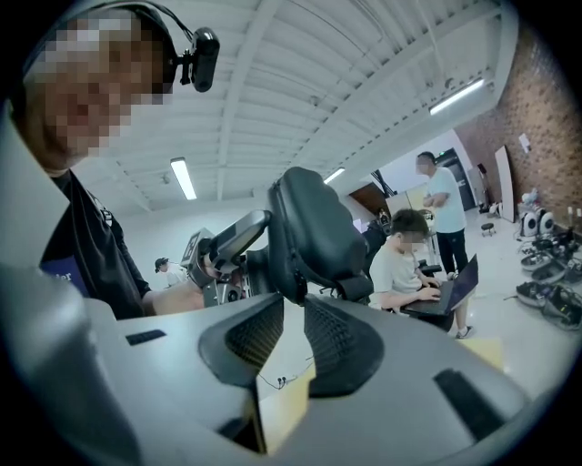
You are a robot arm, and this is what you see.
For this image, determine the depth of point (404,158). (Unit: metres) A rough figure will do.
4.7 meters

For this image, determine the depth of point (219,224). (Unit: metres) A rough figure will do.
3.2 meters

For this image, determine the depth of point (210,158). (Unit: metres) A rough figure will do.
2.1 meters

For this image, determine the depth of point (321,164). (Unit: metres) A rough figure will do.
3.4 meters

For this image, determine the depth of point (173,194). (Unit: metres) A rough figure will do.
2.5 meters

